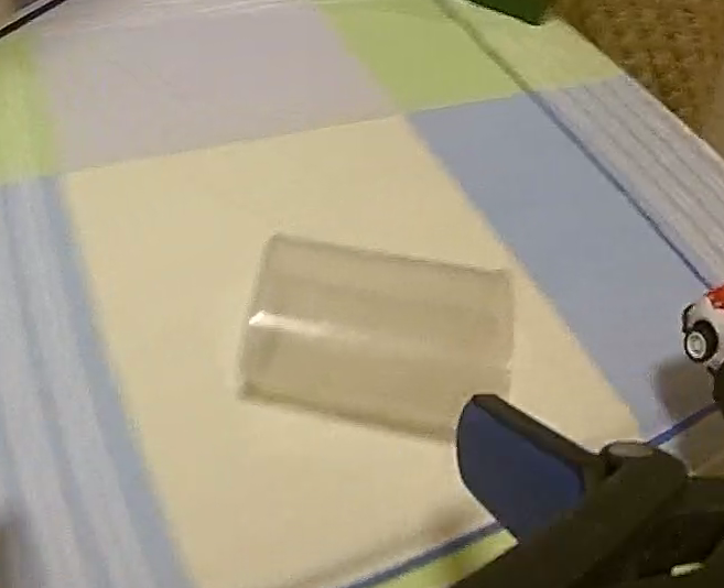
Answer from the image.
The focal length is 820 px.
The spot at pixel (x=279, y=144) vs the spot at pixel (x=371, y=4), which is nearer the lens?
A) the spot at pixel (x=279, y=144)
B) the spot at pixel (x=371, y=4)

A

Say which is nearer to the lens: the spot at pixel (x=453, y=94) or the spot at pixel (x=530, y=308).
A) the spot at pixel (x=453, y=94)
B) the spot at pixel (x=530, y=308)

B

Compute the depth of the spot at pixel (x=308, y=553) in camera coordinates.
A) 20.1 cm
B) 11.5 cm

A

How far back from the spot at pixel (x=423, y=392) is the spot at pixel (x=591, y=147) along the optical axis?
A) 28.5 cm
B) 13.2 cm
C) 6.1 cm

B

Using depth, how far is the spot at pixel (x=591, y=147) from the spot at pixel (x=453, y=94)?
A) 14.8 cm
B) 6.7 cm

B

Length of the straight line joining the spot at pixel (x=530, y=308) and the spot at pixel (x=423, y=392)?
A) 3.8 cm
B) 7.1 cm

B

